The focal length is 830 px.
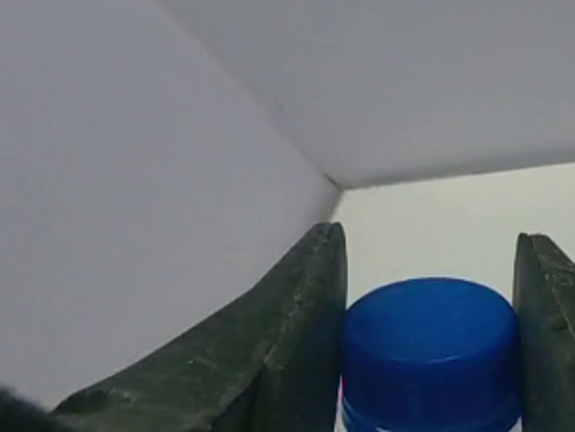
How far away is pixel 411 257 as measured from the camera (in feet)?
3.106

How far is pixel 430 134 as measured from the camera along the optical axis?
948mm

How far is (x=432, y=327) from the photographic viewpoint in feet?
0.439

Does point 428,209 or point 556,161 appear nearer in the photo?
point 556,161

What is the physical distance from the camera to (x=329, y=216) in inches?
43.94

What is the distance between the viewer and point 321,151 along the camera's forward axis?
3.532ft

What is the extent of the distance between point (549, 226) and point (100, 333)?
469 mm

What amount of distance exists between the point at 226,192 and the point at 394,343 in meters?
0.886

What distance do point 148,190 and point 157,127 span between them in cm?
7.1

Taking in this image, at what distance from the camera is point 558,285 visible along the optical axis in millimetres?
110

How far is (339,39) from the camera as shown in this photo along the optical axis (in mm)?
882

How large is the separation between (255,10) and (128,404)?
858 millimetres

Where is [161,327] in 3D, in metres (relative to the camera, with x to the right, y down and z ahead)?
(-0.128, 0.118, 0.944)

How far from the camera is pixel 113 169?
915 mm

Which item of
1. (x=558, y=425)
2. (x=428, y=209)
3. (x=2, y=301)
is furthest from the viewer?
(x=428, y=209)

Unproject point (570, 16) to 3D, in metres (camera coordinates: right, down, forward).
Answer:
(0.257, -0.181, 0.714)

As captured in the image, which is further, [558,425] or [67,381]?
[67,381]

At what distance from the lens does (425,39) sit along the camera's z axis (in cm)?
82.4

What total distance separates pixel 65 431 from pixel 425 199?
0.976 m

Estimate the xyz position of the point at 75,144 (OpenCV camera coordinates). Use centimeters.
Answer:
(-20.8, -7.4, 88.9)

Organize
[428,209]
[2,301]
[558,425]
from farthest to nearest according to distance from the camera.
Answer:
1. [428,209]
2. [2,301]
3. [558,425]

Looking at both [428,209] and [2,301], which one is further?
[428,209]

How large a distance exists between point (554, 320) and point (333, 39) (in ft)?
2.670
